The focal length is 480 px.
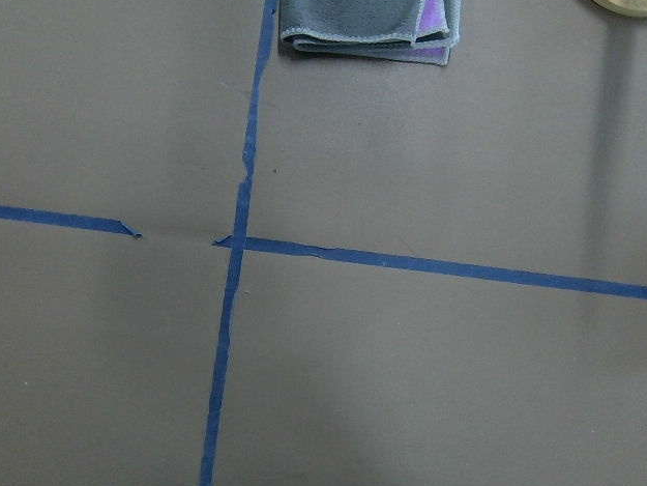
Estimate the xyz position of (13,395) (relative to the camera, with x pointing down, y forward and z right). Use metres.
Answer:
(0.116, 0.364, -0.235)

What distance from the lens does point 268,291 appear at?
367mm

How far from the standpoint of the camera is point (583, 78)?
37.0 cm

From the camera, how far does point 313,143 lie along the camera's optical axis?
0.368 m

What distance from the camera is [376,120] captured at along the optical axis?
1.210 ft

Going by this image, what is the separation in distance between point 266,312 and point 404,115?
0.185m

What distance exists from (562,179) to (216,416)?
32.2 cm

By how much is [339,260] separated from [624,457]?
0.883 ft

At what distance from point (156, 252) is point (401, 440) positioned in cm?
23.6

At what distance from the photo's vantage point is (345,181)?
14.49 inches

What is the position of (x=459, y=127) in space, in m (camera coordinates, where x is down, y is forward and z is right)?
(-0.089, 0.369, 0.105)

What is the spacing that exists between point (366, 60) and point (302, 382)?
0.253 m

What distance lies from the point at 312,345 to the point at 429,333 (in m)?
0.090

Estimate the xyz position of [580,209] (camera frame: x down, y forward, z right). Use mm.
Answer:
(-26, 369, 199)

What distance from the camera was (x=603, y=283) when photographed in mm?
369

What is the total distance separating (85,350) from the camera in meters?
0.365

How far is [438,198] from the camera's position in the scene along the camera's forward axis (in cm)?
36.9

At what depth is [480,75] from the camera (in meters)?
0.370
